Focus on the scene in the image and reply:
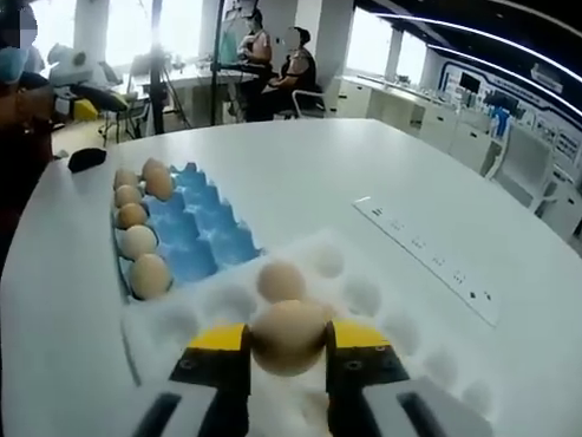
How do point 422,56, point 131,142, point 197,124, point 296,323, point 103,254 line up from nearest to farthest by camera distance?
point 296,323
point 103,254
point 131,142
point 197,124
point 422,56

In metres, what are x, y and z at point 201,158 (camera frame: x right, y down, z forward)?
(-0.179, -0.118, 0.462)

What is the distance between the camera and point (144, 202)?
0.270m

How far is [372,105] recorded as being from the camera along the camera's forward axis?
279.0cm

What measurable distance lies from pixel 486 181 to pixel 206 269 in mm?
859

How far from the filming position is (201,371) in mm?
66

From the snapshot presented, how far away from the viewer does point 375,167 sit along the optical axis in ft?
1.773

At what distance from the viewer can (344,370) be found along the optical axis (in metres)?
0.069

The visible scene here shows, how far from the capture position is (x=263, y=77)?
2.007 m

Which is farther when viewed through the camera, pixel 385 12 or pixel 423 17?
pixel 385 12

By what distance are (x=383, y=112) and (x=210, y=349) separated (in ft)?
11.364

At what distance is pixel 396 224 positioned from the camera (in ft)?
1.203

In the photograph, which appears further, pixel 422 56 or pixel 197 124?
pixel 422 56

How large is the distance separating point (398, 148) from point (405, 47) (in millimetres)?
6667

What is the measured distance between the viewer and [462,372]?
14.7 cm

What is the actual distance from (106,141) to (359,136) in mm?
2852

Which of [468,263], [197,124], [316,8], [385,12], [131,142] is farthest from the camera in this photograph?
[385,12]

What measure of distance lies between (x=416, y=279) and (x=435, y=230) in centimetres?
13.4

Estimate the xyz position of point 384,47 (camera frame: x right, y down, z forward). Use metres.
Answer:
(2.353, -4.232, 4.805)

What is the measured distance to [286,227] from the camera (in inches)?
13.00

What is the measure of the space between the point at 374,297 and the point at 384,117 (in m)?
3.369

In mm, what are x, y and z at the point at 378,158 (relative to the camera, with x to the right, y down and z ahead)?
(220, -148, 584)

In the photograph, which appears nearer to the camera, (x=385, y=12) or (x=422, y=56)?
(x=385, y=12)
